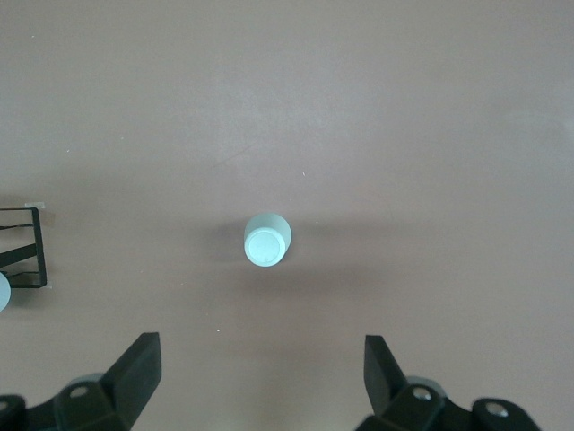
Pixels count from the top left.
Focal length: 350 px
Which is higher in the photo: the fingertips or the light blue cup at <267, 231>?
The light blue cup at <267, 231> is higher in the photo.
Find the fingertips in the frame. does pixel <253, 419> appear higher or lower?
Pixel <253, 419> is lower in the frame.
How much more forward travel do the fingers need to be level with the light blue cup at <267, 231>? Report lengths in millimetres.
312 mm in the pointing direction.
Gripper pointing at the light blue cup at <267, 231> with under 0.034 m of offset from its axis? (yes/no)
Yes
